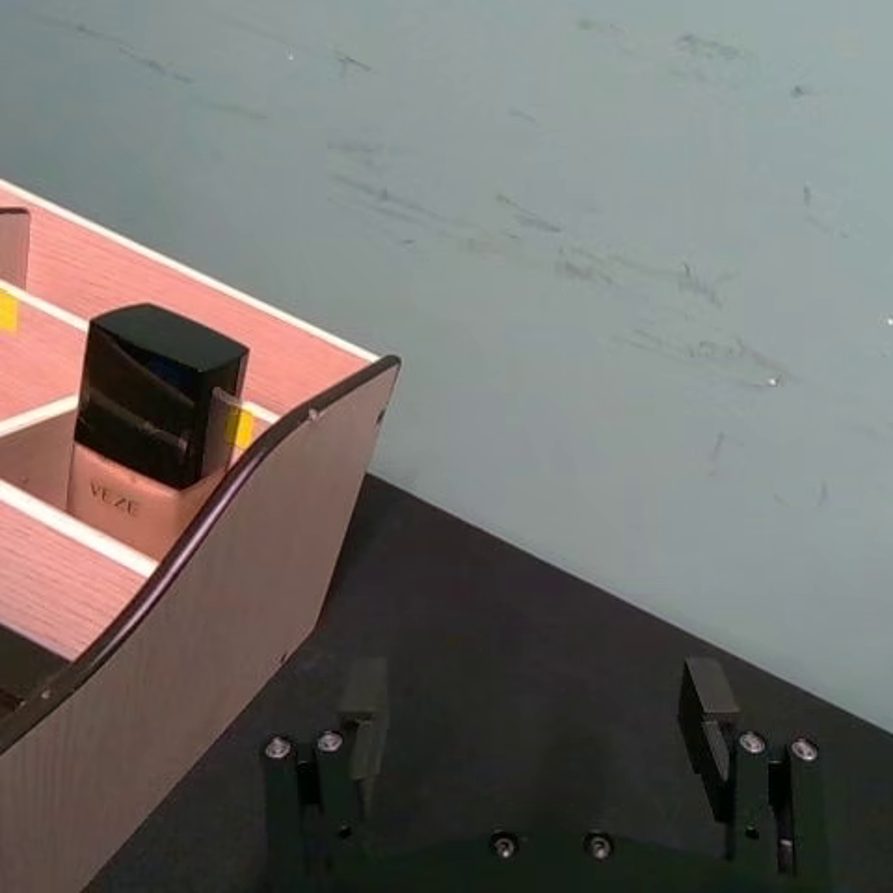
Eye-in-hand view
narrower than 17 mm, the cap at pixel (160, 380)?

no

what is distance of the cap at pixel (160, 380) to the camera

Its depth is about 200 mm.

